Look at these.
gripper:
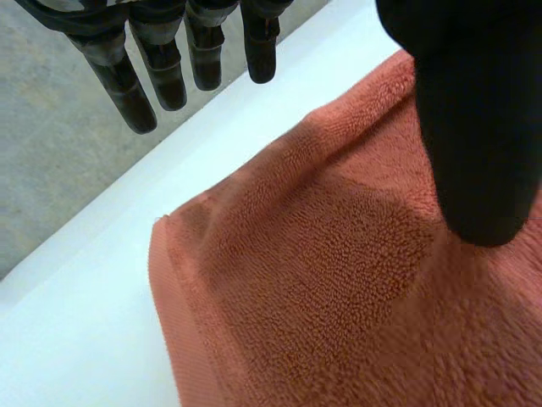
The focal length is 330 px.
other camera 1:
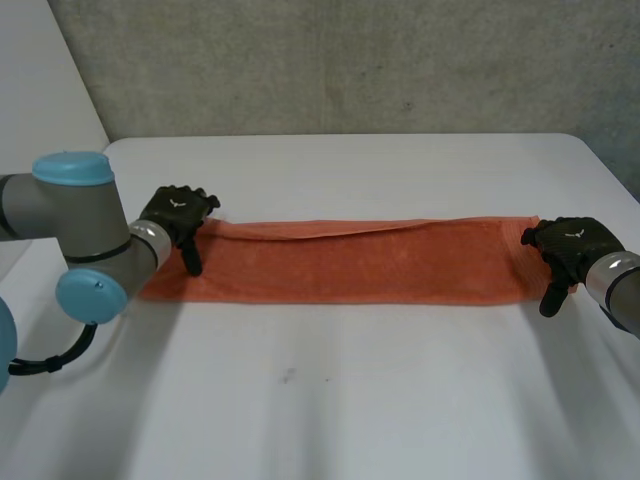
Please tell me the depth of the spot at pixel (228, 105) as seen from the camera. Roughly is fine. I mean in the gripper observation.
Estimated at 0.48 m.

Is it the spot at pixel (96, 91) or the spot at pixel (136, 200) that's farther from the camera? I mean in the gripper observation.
The spot at pixel (96, 91) is further.

